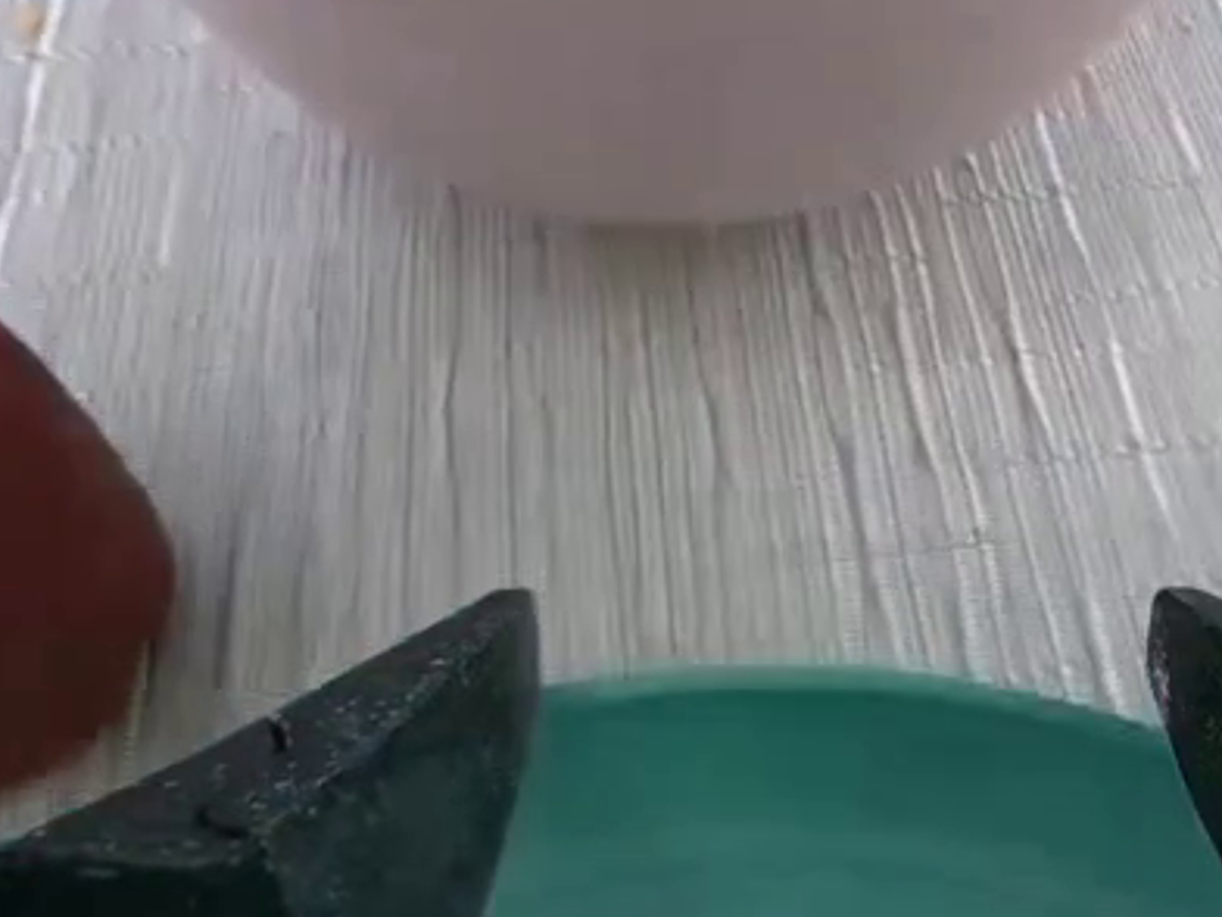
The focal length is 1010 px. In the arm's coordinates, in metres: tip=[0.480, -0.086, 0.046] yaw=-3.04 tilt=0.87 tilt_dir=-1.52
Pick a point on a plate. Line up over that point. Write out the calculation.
Plate: at (818, 840)
Spot straight below the gripper: (815, 723)
Gap right in the picture ≈ 0.001 m
Gap up in the picture ≈ -0.014 m
Picture right, in the arm's axes = (cos(yaw), sin(yaw)) = (cos(-3.04), sin(-3.04)) = (-0.995, -0.101)
Picture up, in the arm's axes = (-sin(yaw), cos(yaw)) = (0.101, -0.995)
Move = gap right · picture right + gap up · picture up = 0.001 · (-0.995, -0.101) + (-0.014) · (0.101, -0.995) = (-0.002, 0.014) m
Target = tip + move = (0.480, -0.086) + (-0.002, 0.014) = (0.478, -0.072) m
Distance to move = √((-0.002)² + 0.014²) = 0.014 m
Lined up to begin with (within 0.02 m)? 0.014 < 0.02, so yes
